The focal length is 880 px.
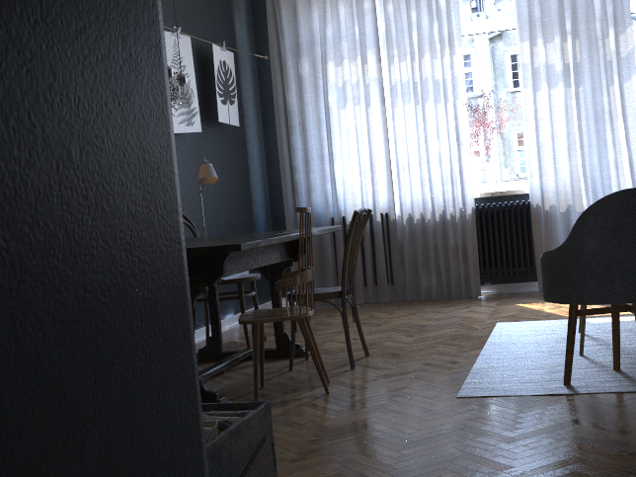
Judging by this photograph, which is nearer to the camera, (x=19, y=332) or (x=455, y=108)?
(x=19, y=332)

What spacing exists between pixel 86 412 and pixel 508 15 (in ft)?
21.1

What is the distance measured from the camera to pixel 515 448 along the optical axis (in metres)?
2.83

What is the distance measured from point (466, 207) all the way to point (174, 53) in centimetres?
259

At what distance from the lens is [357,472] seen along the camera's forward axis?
2752mm

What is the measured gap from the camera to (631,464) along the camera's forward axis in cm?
256

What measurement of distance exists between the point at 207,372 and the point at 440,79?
353 centimetres

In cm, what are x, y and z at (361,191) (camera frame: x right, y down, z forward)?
(36, -39, 722)

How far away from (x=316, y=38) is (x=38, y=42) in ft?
20.0

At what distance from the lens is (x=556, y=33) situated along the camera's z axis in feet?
22.0

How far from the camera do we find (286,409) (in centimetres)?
372

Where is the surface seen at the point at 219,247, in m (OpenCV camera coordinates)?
(-0.40, 0.04, 3.60)

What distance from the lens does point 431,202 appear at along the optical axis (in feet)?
23.2

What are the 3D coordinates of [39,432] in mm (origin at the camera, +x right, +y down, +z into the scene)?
(-404, 282, 1289)

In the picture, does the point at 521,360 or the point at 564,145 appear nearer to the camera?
the point at 521,360

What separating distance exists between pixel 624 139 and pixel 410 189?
1.70 m

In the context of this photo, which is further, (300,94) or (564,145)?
(300,94)

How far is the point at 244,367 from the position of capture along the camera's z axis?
15.8ft

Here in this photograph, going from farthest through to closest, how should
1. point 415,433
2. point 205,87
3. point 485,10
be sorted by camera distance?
point 485,10
point 205,87
point 415,433

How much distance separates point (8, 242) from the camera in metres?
1.26

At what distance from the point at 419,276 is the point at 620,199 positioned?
3.78 m

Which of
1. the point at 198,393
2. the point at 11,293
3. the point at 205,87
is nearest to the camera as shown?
the point at 11,293

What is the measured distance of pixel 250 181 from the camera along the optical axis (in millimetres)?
7265
